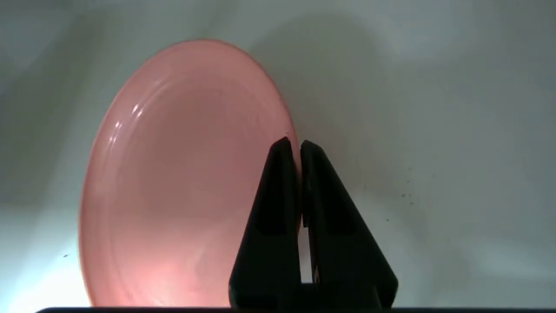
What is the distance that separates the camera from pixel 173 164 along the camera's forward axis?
17.2cm

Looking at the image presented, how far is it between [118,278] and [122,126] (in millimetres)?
94

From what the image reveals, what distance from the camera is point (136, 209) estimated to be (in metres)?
0.177

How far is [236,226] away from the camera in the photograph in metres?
0.148

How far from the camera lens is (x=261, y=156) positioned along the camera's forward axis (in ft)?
0.466

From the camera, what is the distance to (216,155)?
0.158 m

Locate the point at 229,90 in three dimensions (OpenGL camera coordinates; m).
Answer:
(-0.024, 0.035, -0.151)

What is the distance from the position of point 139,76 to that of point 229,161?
0.085 meters

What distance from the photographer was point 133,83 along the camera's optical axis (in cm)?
18.1

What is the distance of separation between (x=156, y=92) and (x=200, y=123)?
1.53 inches

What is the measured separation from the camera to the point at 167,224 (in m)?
0.168

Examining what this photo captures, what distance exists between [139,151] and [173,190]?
37 millimetres

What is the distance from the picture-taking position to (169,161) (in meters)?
0.173

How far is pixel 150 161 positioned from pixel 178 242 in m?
0.054

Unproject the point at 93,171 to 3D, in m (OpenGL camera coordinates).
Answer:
(-0.118, -0.009, -0.185)

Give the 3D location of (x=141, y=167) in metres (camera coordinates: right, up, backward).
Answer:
(-0.085, -0.006, -0.180)

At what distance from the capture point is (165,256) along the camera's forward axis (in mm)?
164
